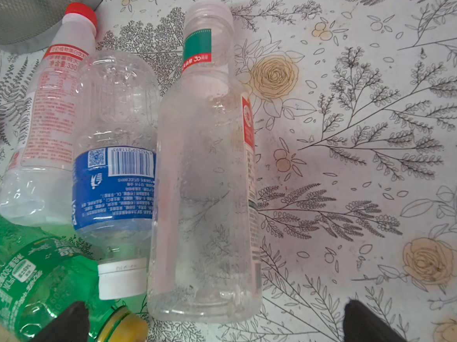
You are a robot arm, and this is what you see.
A lid slides in horizontally and hides the green-and-red neck label seen at <198, 44> only after hiding the blue label seen at <115, 171>. From which side of the image does it enter: left or right? Answer: Left.
With a barrier placed midway between the blue label seen at <115, 171> and the green-and-red neck label seen at <198, 44>, which side of it in the image, left or right, would the arm reach to grab the green-and-red neck label seen at <198, 44>? Answer: Right.
Suppose a hand presses on the camera-view left side of the green bottle seen at <13, 265> and shoves it sideways; will the green bottle seen at <13, 265> go toward the gripper or away from the gripper? Answer: Toward the gripper.
Sideways bump of the green bottle seen at <13, 265> with the gripper: leading edge is left or right, camera view? Answer: Left.
